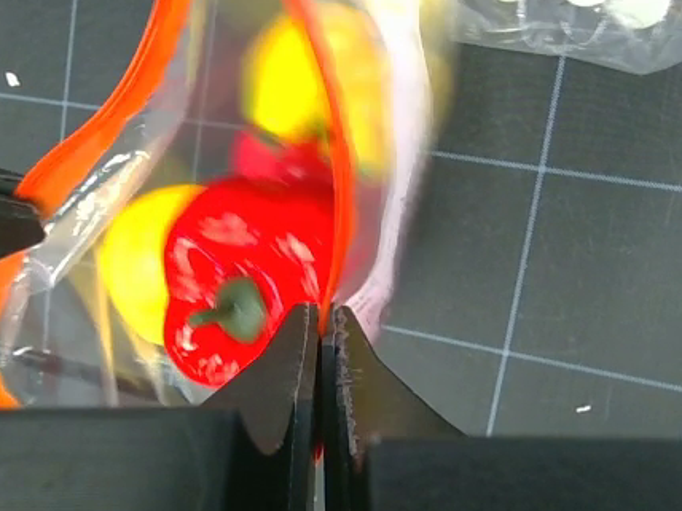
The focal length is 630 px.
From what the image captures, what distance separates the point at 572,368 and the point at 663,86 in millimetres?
162

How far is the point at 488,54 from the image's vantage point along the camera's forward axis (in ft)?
1.154

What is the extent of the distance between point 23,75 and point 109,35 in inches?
2.92

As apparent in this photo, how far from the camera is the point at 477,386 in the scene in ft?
1.230

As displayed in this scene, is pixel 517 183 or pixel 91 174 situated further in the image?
pixel 517 183

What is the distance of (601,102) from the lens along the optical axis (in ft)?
1.116

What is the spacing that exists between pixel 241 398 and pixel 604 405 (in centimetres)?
32.2

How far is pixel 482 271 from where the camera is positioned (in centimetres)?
36.7

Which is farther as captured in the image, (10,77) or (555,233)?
(10,77)

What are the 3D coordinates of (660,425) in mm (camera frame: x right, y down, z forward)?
(179, 95, 351)

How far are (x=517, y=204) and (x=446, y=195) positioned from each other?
4.0 centimetres

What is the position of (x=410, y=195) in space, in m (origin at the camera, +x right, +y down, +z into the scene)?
(0.041, -0.036, 0.372)

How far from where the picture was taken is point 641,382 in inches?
13.83

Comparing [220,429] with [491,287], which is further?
[491,287]

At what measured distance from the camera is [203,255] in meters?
0.198

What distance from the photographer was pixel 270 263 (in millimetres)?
190

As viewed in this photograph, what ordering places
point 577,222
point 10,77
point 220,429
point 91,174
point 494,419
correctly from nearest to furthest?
point 220,429, point 91,174, point 577,222, point 494,419, point 10,77

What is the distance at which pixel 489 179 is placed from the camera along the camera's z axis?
14.15 inches

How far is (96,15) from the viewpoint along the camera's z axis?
41.1cm

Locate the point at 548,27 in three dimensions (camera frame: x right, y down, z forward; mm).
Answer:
(114, -125, 341)

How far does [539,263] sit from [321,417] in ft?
0.927

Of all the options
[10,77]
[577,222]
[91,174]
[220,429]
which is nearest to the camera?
[220,429]

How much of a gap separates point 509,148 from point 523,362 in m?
0.124
